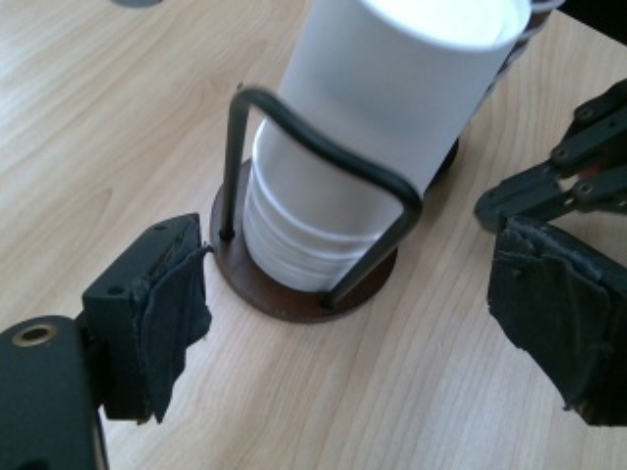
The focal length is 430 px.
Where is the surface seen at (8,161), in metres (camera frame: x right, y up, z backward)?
(-0.170, 0.041, -0.233)

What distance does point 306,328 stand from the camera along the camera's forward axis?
226 millimetres

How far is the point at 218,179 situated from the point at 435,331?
0.155 meters

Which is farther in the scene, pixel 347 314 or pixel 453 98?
pixel 347 314

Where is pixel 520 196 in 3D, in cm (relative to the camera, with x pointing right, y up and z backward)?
(10.0, 1.9, -20.8)

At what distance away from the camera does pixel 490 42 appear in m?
0.110

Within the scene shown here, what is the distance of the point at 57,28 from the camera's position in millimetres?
282

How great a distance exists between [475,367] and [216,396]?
0.461 feet

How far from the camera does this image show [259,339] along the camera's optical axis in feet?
0.717

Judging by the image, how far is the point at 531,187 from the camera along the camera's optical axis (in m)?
0.208

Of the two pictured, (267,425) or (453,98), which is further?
(267,425)

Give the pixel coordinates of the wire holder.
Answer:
(322, 161)

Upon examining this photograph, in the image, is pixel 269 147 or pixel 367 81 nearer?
pixel 367 81

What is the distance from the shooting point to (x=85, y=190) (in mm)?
234

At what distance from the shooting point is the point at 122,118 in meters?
0.261

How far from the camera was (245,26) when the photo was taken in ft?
1.046

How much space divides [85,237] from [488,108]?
11.76 inches

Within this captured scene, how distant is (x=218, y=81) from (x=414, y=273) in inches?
7.20
